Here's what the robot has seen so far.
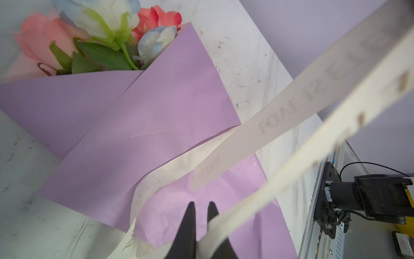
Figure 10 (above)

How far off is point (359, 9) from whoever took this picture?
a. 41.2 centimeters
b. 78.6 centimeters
a
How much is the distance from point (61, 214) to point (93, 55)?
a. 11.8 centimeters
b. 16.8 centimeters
b
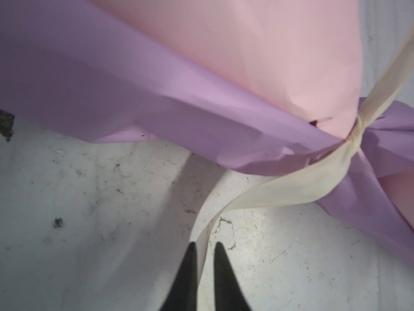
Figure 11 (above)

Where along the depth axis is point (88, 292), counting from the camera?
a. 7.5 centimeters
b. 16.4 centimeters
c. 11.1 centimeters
c
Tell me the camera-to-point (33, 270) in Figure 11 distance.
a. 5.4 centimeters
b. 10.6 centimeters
b
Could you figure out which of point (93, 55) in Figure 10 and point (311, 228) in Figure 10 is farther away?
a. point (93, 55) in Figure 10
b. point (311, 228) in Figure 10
b
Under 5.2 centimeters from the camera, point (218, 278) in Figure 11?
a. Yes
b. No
b
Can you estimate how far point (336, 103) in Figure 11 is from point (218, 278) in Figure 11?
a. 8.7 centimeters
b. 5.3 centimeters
a
